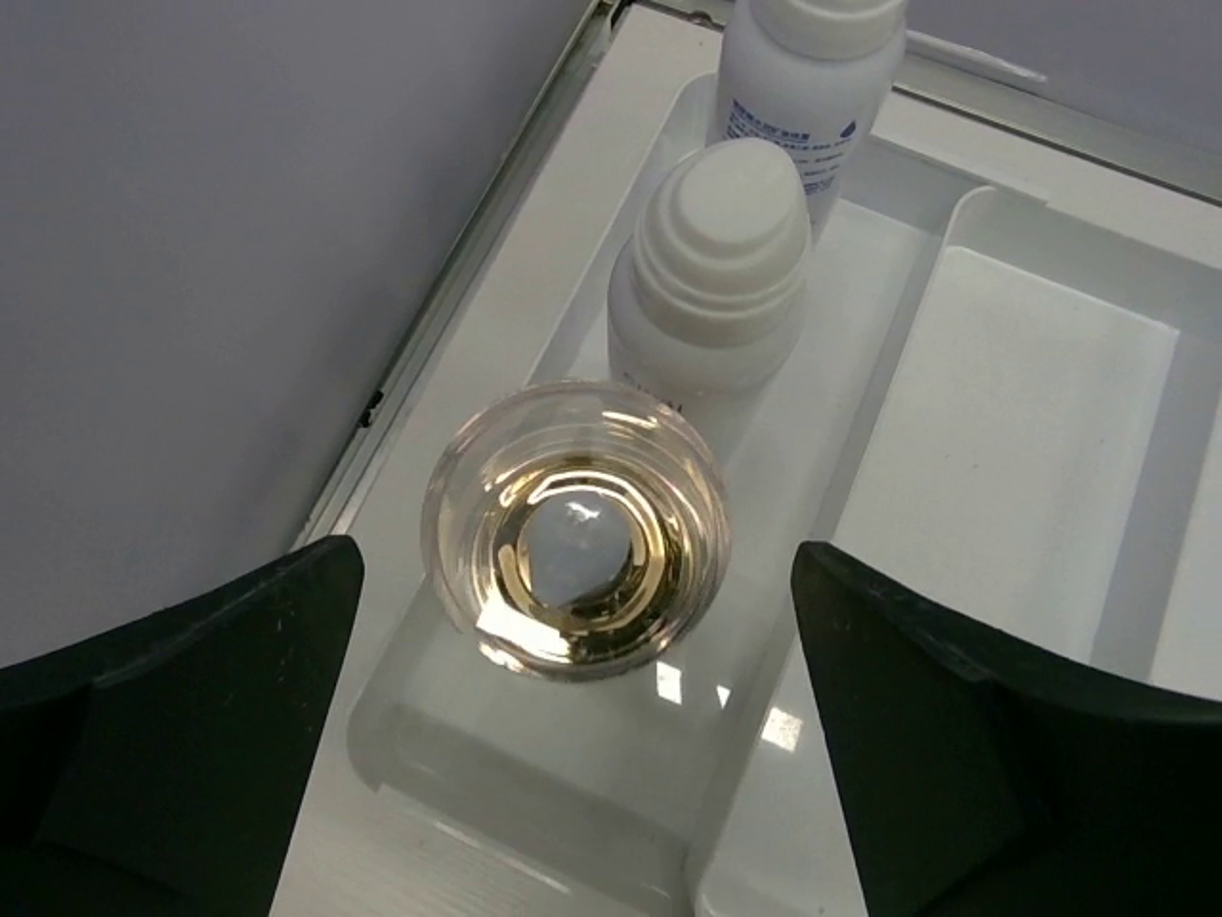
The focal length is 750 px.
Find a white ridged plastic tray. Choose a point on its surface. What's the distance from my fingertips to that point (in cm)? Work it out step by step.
Where the fingertips would meet: pixel (575, 555), depth ≈ 14.9 cm
White ridged plastic tray: pixel (604, 782), depth ≈ 24.2 cm
Ahead = object depth - fingertip depth = 24.2 - 14.9 = 9.3 cm
Right of the fingertips ≈ 0.6 cm
Down from the fingertips ≈ 8.4 cm
Straight-line distance = sqrt(ahead^2 + right^2 + down^2) = sqrt(9.3^2 + 0.6^2 + 8.4^2) = 12.5 cm
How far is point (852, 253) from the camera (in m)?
0.291
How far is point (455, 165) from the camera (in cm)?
29.7
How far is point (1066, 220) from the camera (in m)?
0.258
